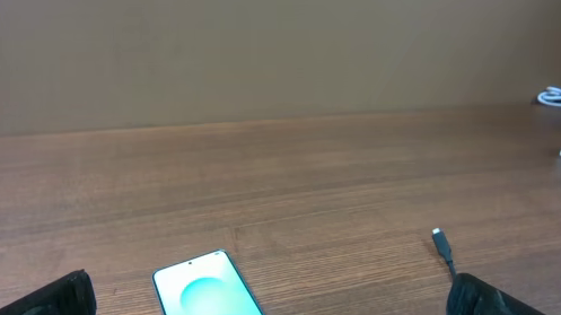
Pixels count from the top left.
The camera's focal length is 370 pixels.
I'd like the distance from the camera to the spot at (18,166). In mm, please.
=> Roughly 476 mm from the viewpoint.
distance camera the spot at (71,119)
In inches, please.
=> I'd estimate 22.3 in.
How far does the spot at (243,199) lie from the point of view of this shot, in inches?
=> Approximately 17.1 in.
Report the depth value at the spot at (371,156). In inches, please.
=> Its depth is about 21.5 in.
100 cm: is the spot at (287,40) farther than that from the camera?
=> no
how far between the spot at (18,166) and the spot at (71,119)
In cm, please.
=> Close to 11.7 cm.
